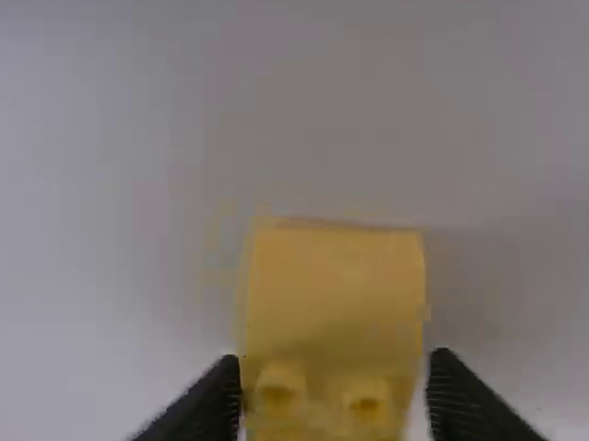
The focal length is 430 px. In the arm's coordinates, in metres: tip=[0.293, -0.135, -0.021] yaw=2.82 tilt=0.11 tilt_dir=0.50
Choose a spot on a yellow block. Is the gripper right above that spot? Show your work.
Yellow block: pixel (335, 293)
Spot straight below the gripper: (337, 376)
Offset right in the picture ≈ 0.000 m
Offset up in the picture ≈ 0.028 m
Picture right, in the arm's axes = (cos(yaw), sin(yaw)) = (cos(2.82), sin(2.82)) = (-0.949, 0.316)
Picture up, in the arm's axes = (-sin(yaw), cos(yaw)) = (-0.316, -0.949)
Move = offset right * picture right + offset up * picture up = 0.000 * (-0.949, 0.316) + 0.028 * (-0.316, -0.949) = (-0.009, -0.027) m
Target = tip + move = (0.293, -0.135) + (-0.009, -0.027) = (0.284, -0.162) m
Length of the move = sqrt((-0.009)^2 + (-0.027)^2) = 0.028 m
Lined up (within 0.02 m)? 0.028 >= 0.02, so no
